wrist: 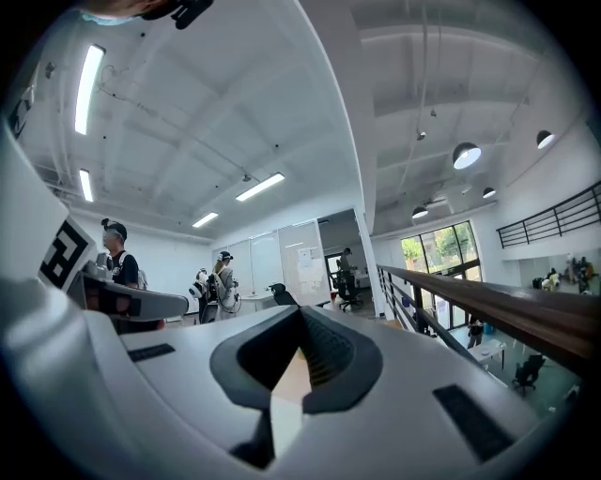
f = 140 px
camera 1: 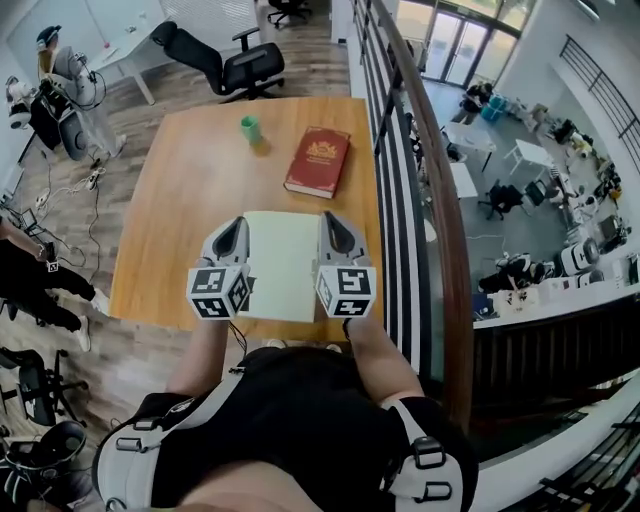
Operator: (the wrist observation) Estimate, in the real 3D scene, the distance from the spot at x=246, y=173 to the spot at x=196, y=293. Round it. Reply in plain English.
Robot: Looks like 10 ft.
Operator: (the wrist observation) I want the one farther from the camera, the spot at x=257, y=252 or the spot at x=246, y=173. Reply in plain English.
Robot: The spot at x=257, y=252, by depth.
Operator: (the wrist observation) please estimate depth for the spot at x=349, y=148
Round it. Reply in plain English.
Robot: Depth: 9 ft.
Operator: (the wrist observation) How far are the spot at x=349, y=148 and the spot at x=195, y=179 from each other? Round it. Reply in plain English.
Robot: ~12 ft
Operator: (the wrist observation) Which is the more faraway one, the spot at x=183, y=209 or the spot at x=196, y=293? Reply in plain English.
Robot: The spot at x=183, y=209, by depth.
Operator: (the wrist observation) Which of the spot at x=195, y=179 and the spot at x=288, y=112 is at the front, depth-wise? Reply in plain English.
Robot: The spot at x=288, y=112 is nearer.
